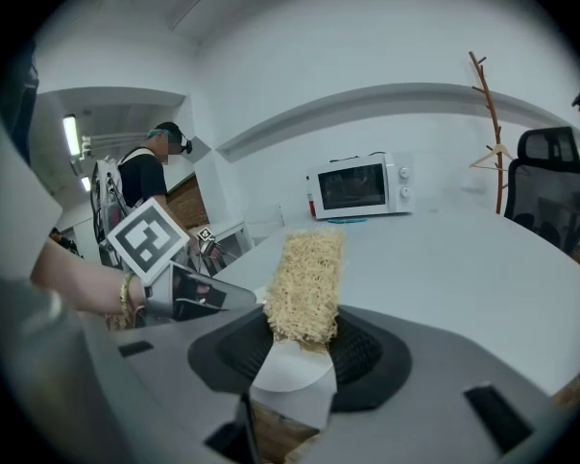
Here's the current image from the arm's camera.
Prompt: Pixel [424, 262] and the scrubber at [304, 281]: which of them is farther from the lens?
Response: Probably pixel [424, 262].

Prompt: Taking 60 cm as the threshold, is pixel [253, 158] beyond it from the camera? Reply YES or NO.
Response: YES

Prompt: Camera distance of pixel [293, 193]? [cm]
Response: About 119.7 cm.

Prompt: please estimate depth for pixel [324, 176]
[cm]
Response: Looks like 59.3 cm.

